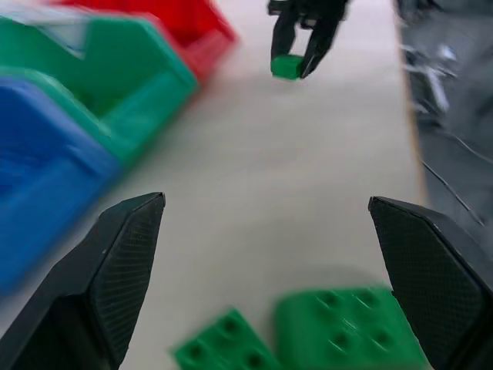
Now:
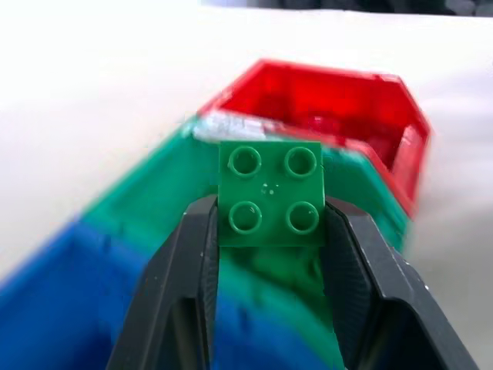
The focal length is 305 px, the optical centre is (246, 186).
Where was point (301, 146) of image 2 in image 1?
moved
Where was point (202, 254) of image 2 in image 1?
on the gripper
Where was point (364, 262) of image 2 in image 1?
on the gripper
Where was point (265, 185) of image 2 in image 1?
out of view
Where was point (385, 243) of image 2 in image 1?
on the gripper
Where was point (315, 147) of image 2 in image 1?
moved
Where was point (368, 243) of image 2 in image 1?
on the gripper
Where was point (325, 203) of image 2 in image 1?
on the gripper
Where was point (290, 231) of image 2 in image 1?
moved
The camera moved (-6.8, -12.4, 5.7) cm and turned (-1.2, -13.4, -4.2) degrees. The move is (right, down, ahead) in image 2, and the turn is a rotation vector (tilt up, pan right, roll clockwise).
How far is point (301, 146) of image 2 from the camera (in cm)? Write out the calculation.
Match in image 1: it moved, so can't triangulate
Depth by eye ~ 8.9 cm
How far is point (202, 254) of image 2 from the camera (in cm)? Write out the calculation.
Match in image 1: it moves with the camera, so can't triangulate
Depth by eye ~ 6.5 cm
